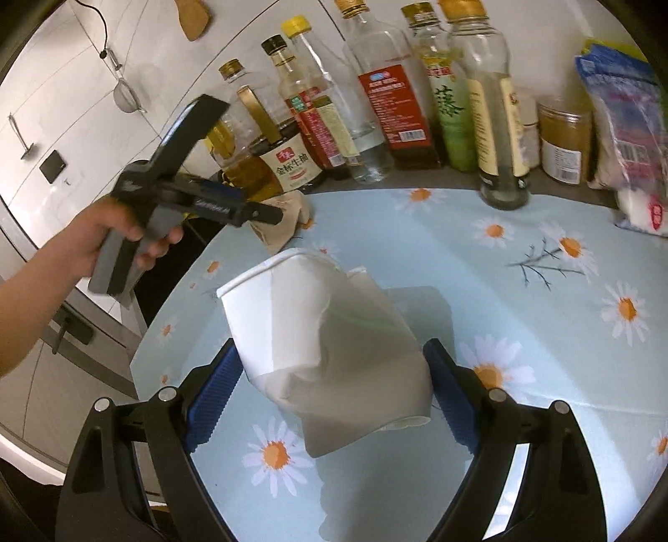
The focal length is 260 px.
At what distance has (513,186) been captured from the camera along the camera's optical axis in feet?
0.569

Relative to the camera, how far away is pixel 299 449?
0.152 m

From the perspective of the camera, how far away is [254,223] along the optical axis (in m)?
0.325

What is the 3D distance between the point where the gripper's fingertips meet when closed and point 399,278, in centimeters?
10.4

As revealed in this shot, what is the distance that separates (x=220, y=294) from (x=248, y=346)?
0.025 meters

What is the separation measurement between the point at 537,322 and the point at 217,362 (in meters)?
0.186

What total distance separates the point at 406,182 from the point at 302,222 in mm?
144

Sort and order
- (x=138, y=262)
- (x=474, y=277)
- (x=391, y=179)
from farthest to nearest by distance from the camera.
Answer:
(x=391, y=179)
(x=138, y=262)
(x=474, y=277)

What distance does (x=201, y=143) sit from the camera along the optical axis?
0.589 m

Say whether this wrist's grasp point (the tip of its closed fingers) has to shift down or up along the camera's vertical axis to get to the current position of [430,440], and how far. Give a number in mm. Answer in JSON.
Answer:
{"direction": "down", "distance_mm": 62}

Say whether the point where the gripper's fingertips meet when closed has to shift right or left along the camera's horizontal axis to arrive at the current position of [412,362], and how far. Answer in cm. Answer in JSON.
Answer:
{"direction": "right", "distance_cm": 3.2}

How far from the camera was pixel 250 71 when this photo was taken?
11.05 inches

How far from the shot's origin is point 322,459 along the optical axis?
142 mm

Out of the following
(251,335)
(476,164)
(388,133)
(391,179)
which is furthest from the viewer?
(391,179)

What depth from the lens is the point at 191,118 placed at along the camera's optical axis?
15.2cm

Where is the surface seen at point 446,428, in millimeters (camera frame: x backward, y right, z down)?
(-122, 69, 91)

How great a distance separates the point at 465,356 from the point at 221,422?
21.4 centimetres

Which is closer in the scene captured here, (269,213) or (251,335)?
(251,335)

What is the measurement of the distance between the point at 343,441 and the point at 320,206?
0.313 metres

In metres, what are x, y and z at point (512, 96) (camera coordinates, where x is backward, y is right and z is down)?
(-0.120, 0.137, -0.137)

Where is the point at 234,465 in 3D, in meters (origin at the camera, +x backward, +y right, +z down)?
(-0.161, -0.081, 0.158)

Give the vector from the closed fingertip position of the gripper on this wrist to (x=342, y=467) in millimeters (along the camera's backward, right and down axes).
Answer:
(-3, 6, 88)

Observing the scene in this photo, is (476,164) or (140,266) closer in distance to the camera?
(140,266)

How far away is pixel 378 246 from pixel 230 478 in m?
0.256

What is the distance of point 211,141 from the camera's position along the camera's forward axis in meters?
0.367

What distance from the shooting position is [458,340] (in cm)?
15.4

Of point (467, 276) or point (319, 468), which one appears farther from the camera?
point (467, 276)
